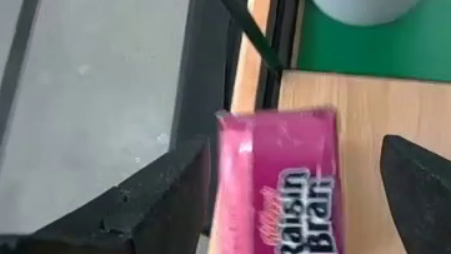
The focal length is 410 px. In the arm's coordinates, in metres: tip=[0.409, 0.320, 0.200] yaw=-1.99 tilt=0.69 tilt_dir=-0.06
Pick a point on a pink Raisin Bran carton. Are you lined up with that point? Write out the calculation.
Pink Raisin Bran carton: pixel (281, 203)
Spot straight below the gripper: (311, 160)
Error right in the picture ~ -0.010 m
Error up in the picture ~ -0.014 m
Picture right, in the arm's axes = (cos(yaw), sin(yaw)) = (cos(-1.99), sin(-1.99)) = (-0.407, -0.913)
Picture up, in the arm's axes = (-sin(yaw), cos(yaw)) = (0.913, -0.407)
Move = error right * picture right + error up * picture up = -0.010 * (-0.407, -0.913) + (-0.014) * (0.913, -0.407) = (-0.009, 0.015) m
Target = tip + move = (0.409, 0.320) + (-0.009, 0.015) = (0.400, 0.335) m
Distance to move = sqrt((-0.009)**2 + 0.015**2) = 0.017 m
Lined up (within 0.02 m)? 0.017 < 0.02, so yes
